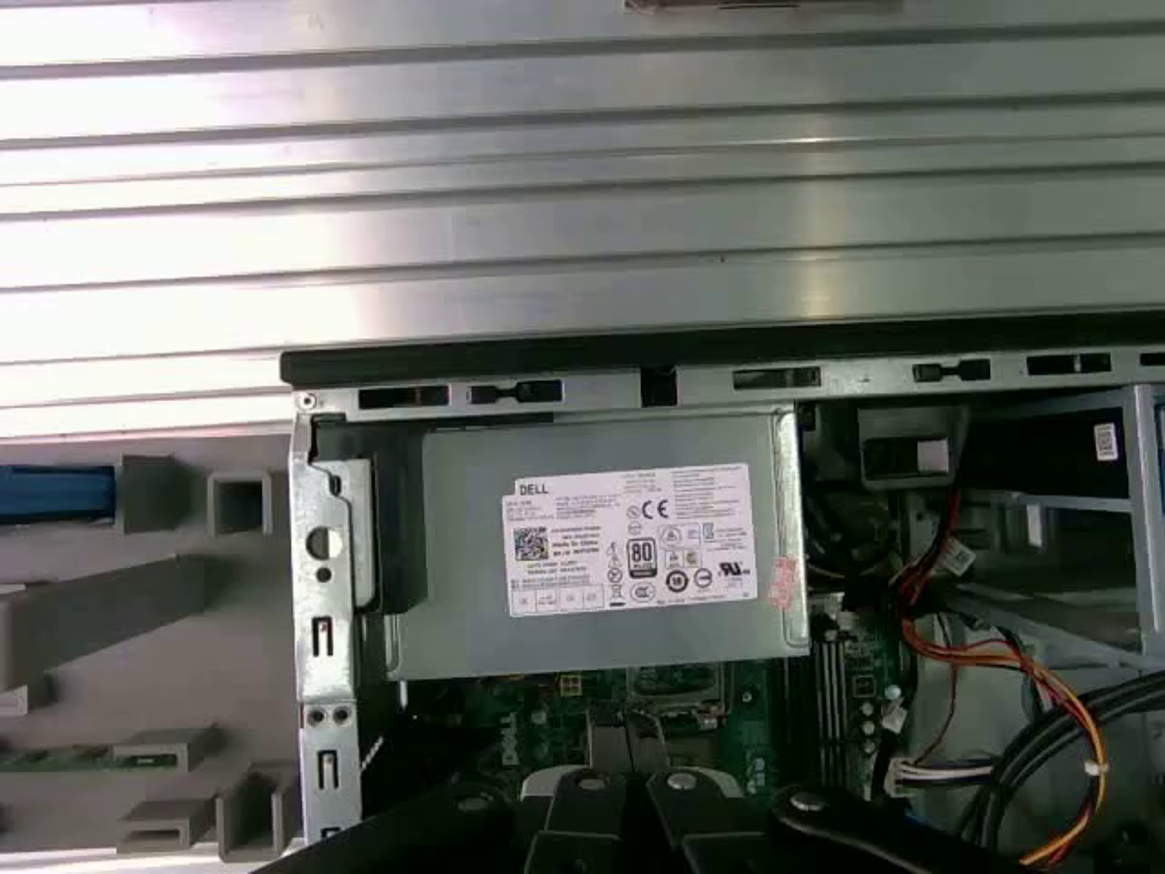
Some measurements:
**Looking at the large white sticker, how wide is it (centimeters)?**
4.2 centimeters

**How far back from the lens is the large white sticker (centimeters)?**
22.2 centimeters

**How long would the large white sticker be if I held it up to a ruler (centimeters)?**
7.8 centimeters

